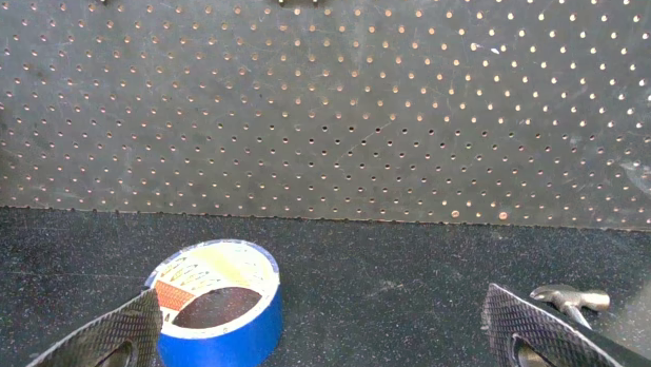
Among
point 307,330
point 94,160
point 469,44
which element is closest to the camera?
point 307,330

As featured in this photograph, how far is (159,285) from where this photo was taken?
243mm

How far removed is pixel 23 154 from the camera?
36.1 centimetres

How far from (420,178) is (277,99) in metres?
0.164

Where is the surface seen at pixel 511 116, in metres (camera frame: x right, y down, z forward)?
(0.175, -0.063, 0.325)

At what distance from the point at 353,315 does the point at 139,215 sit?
0.866ft

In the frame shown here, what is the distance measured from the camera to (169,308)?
259 millimetres

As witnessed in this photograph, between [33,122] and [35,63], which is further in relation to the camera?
[33,122]

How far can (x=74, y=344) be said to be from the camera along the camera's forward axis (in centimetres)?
6.6

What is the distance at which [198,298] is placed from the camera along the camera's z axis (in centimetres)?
28.5

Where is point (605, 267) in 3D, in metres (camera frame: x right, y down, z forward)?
(0.264, 0.079, 0.325)

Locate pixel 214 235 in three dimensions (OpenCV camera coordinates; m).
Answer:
(-0.115, 0.054, 0.355)

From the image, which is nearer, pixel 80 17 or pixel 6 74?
pixel 80 17

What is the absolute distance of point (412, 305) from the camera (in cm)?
28.4

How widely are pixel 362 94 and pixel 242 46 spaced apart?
11.6 cm

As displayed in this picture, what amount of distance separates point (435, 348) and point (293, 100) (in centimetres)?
24.0

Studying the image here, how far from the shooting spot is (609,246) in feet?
1.150

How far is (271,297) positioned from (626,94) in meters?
0.355

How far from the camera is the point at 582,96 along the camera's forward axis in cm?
31.4

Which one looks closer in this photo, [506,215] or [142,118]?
[142,118]

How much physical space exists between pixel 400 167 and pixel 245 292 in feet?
0.624

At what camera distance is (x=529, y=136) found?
1.091 ft

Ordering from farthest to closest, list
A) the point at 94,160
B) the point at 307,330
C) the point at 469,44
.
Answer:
1. the point at 94,160
2. the point at 469,44
3. the point at 307,330
